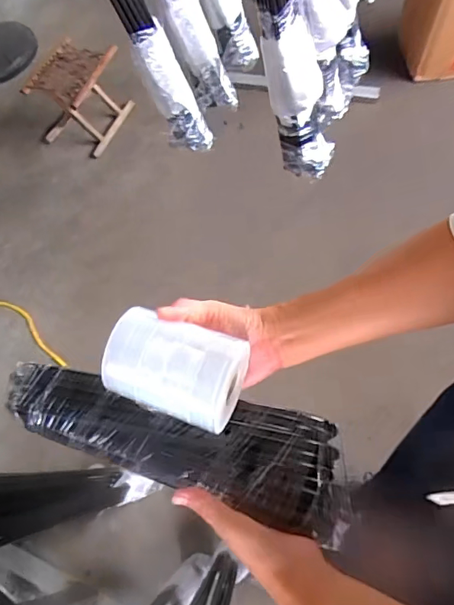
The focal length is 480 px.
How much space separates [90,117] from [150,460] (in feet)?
5.50

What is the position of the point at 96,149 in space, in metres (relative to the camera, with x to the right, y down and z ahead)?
(-0.493, -0.576, 1.739)

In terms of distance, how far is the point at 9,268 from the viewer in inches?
59.29

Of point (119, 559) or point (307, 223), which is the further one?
point (307, 223)

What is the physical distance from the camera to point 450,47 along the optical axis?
1639 millimetres

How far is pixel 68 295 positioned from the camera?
1.49m

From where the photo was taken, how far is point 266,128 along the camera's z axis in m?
1.86

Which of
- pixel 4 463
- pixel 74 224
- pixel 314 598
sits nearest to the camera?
pixel 314 598

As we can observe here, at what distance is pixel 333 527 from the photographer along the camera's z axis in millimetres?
414

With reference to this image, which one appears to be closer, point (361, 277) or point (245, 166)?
point (361, 277)

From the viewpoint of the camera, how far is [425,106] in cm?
191.7

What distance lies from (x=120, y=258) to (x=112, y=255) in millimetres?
32

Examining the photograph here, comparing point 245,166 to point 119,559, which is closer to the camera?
point 119,559

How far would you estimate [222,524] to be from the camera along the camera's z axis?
14.69 inches

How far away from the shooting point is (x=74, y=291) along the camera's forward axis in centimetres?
149.4

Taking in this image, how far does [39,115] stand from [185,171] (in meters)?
0.67

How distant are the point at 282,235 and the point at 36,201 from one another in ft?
3.15

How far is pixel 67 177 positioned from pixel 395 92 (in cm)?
128.3

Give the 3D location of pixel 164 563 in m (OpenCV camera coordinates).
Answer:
(-0.159, 0.654, 1.192)

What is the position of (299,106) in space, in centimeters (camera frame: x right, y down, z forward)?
(10.3, -28.6, 69.7)

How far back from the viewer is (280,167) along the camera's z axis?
6.379 ft

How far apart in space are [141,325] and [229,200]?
1.54 meters

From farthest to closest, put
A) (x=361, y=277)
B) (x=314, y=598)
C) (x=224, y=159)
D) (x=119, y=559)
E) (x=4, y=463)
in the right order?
1. (x=224, y=159)
2. (x=4, y=463)
3. (x=119, y=559)
4. (x=361, y=277)
5. (x=314, y=598)
